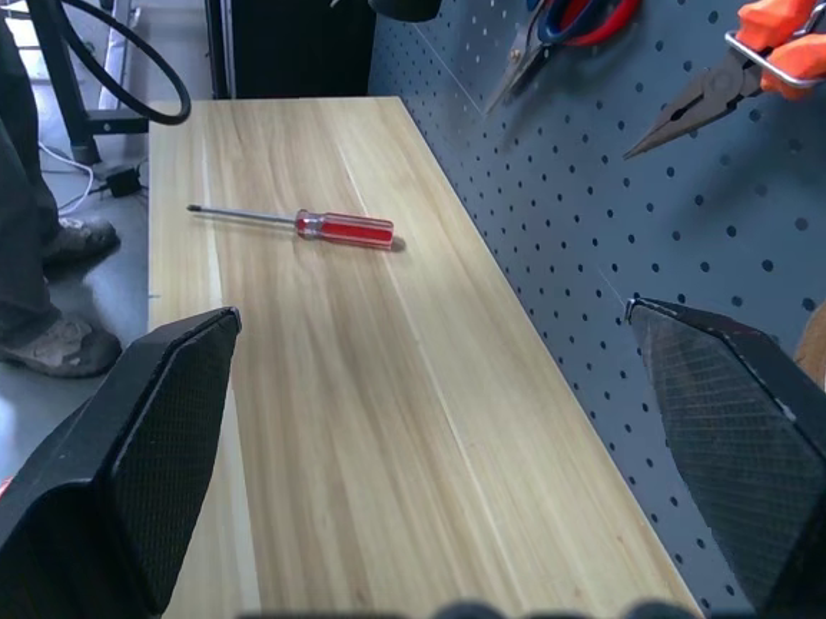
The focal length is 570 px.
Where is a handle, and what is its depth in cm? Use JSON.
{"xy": [770, 20], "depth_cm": 20.2}
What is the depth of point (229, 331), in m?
0.101
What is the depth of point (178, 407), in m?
0.076
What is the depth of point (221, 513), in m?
0.315
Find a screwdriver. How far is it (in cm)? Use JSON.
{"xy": [338, 228], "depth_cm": 47.5}
